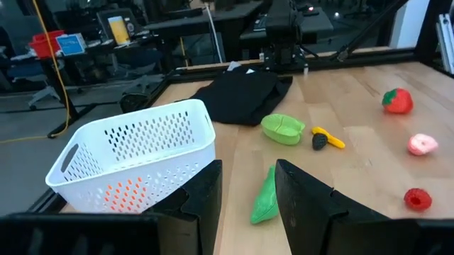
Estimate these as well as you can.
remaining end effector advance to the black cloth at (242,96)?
42.4 centimeters.
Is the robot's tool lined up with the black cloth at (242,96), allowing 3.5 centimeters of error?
No
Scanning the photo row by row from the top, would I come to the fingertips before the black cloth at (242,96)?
No.
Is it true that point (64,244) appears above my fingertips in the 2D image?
No.
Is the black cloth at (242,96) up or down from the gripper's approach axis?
Down.
